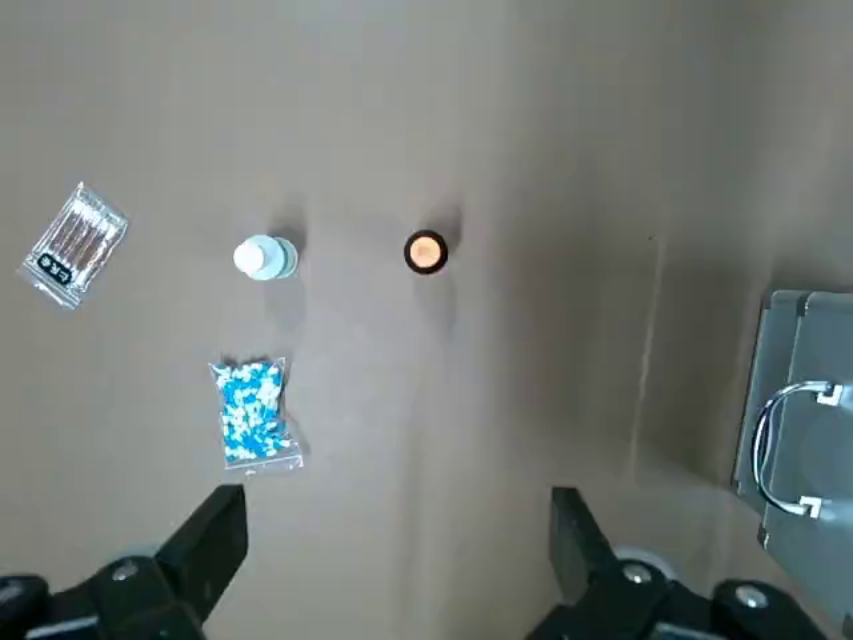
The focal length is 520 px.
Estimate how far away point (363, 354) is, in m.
0.61
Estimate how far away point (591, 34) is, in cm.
56.2
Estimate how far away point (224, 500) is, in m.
0.13
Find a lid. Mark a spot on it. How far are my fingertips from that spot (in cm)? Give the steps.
Where the fingertips would meet: pixel (401, 495), depth ≈ 15.6 cm
Lid: pixel (799, 440), depth ≈ 45.3 cm
Ahead = object depth - fingertip depth = 45.3 - 15.6 = 29.7 cm
Right of the fingertips ≈ 33.6 cm
Down from the fingertips ≈ 5.0 cm
Straight-line distance = √(ahead² + right² + down²) = √(29.7² + 33.6² + 5.0²) = 45.1 cm
